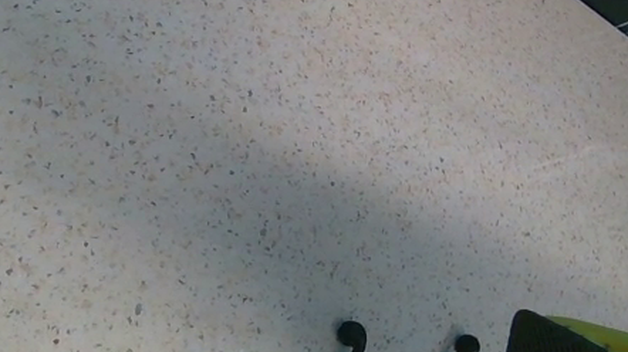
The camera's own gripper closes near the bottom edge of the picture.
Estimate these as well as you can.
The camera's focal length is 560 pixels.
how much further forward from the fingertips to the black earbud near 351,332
Approximately 17.2 centimeters.
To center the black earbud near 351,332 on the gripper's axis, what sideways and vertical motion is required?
The gripper should go 6.4 centimeters right and 17.7 centimeters down.
